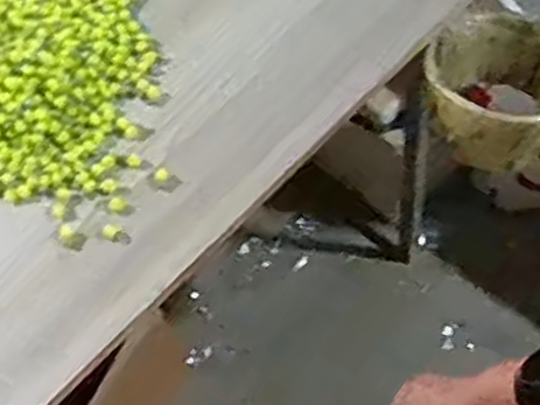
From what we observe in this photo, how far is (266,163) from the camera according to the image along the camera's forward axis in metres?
1.170

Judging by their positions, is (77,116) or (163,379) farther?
(163,379)

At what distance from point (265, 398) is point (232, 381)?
0.066 m

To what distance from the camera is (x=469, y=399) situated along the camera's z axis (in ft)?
2.134

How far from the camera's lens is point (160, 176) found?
2.796 feet

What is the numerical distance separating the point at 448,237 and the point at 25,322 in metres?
0.880

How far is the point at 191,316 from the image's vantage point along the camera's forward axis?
1.541m

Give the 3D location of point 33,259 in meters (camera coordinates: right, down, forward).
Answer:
(-0.224, 0.054, 0.809)

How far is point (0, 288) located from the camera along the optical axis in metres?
0.799

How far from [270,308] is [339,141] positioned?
0.335 metres

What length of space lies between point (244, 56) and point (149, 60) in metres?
0.229

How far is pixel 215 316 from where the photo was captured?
155.0 centimetres

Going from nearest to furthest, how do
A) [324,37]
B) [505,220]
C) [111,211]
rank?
[111,211], [324,37], [505,220]

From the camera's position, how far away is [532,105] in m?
1.040

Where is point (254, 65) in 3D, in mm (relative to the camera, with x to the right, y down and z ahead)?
(-20, -182, 1137)

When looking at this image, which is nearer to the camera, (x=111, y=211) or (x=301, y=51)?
(x=111, y=211)

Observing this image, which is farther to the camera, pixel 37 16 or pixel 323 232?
pixel 323 232

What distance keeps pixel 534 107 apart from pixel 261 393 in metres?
0.738

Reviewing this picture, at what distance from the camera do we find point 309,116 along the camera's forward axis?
116.4 centimetres

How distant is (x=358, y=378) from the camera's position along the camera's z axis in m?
1.525

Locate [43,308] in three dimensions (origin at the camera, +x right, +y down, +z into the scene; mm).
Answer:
(-212, 100, 802)

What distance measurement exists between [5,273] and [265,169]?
0.446 metres

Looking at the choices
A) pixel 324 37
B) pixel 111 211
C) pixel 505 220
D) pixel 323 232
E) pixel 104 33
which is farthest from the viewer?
pixel 323 232
